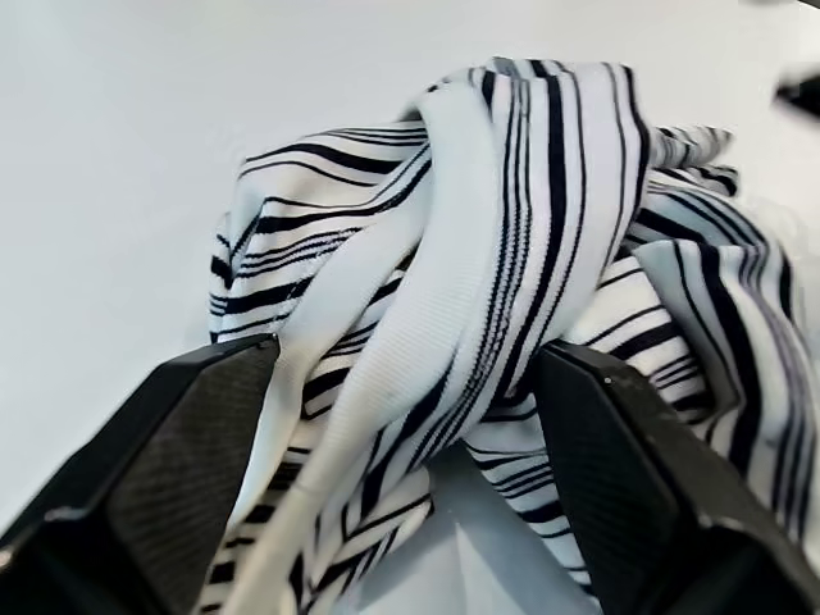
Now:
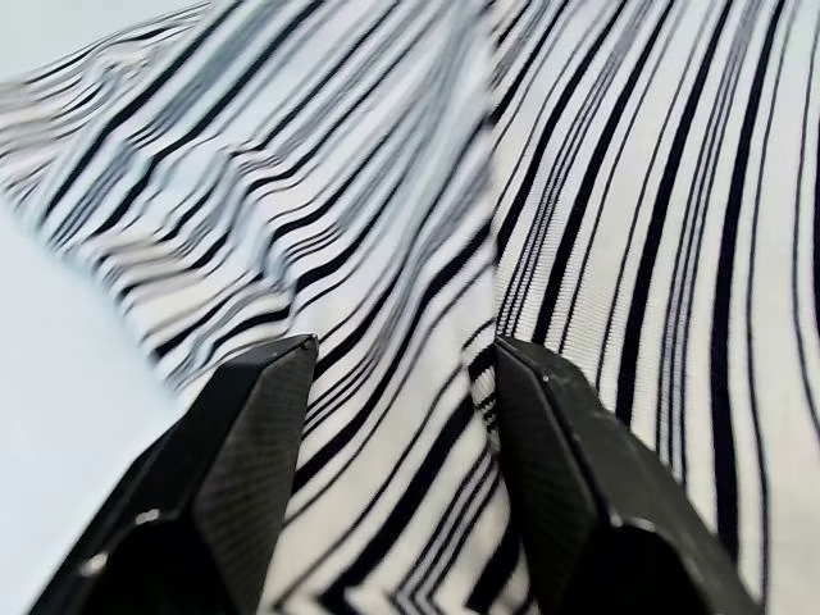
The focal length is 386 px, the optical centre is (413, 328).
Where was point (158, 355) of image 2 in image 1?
moved
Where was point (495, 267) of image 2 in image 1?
moved
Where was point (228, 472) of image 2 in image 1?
on the gripper
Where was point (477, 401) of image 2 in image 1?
moved
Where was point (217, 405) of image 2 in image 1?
on the gripper
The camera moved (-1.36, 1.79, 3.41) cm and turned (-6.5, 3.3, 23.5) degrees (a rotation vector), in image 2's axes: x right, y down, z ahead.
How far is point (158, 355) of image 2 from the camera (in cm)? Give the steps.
Match in image 1: it moved, so can't triangulate
Depth ≈ 11.3 cm
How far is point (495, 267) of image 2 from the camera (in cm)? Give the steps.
Match in image 1: it moved, so can't triangulate
Depth ≈ 10.7 cm
